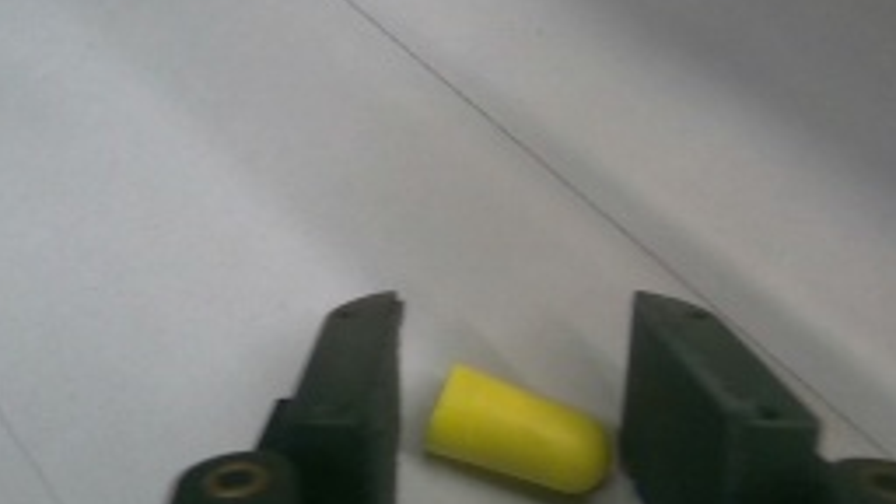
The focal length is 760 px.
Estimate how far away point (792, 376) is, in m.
0.114
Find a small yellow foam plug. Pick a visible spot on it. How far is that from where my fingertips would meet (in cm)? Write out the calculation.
Where the fingertips would meet: pixel (506, 365), depth: about 11.2 cm
Small yellow foam plug: pixel (519, 428), depth: about 10.0 cm
Forward = object depth - fingertip depth = 10.0 - 11.2 = -1.2 cm
Right of the fingertips: about 0.1 cm
Down from the fingertips: about 0.8 cm
Total distance = sqrt(forward^2 + right^2 + down^2) = sqrt((-1.2)^2 + 0.1^2 + 0.8^2) = 1.4 cm
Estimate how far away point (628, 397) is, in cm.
9.6
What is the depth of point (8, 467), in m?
0.111
